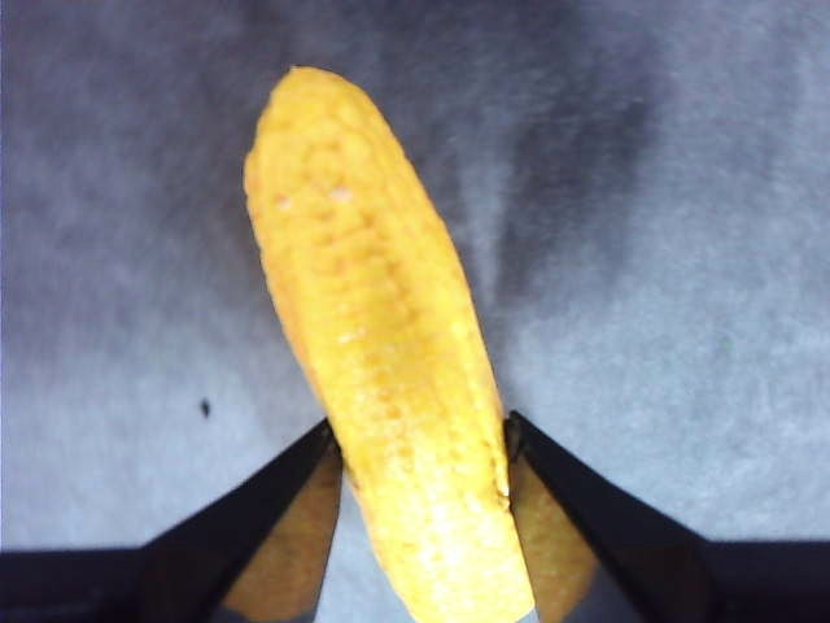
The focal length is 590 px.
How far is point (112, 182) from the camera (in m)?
0.12
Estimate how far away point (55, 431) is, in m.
0.14
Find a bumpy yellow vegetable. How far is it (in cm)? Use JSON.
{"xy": [367, 284], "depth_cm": 10.3}
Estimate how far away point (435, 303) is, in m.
0.11
